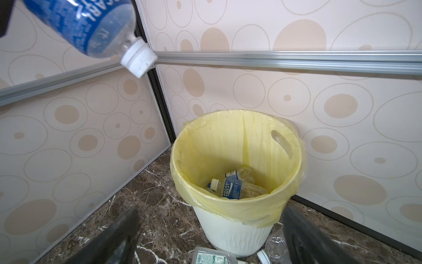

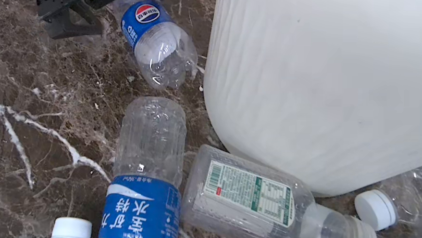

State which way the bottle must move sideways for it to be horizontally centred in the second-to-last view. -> Right
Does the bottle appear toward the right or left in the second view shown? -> Left
